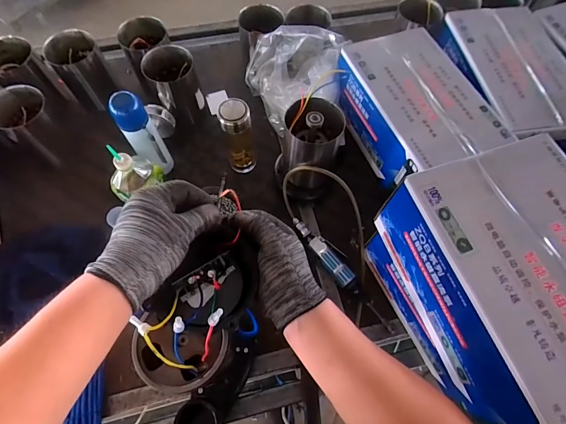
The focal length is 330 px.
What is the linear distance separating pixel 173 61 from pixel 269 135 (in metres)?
0.306

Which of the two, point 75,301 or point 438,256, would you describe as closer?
point 75,301

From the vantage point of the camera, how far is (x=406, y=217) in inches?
19.15

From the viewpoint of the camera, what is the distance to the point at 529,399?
35.3 cm

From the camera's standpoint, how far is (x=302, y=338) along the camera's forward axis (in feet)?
1.201

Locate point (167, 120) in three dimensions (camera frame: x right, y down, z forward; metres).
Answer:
(-0.292, -0.232, 0.831)

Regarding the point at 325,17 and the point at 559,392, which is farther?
the point at 325,17

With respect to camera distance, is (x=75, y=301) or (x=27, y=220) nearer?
(x=75, y=301)

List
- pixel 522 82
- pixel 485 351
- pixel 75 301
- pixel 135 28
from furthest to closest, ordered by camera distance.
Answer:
pixel 135 28, pixel 522 82, pixel 485 351, pixel 75 301

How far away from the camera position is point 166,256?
1.019 ft

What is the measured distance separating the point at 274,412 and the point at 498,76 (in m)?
1.374

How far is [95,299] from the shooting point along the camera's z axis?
0.273m

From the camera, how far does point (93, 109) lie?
2.893 ft

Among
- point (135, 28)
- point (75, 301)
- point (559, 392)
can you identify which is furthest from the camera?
point (135, 28)

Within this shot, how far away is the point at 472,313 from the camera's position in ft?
1.311

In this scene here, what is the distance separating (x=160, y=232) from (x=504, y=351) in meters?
0.393

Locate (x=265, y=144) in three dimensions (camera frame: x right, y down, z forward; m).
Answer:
(-0.046, -0.181, 0.879)

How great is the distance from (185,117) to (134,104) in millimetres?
245

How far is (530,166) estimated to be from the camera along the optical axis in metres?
0.458

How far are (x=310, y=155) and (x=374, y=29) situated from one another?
0.661 meters

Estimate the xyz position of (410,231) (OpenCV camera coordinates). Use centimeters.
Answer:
(18.9, 2.9, 48.7)

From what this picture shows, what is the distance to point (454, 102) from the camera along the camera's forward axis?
2.378 ft

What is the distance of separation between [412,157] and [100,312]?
61.4cm
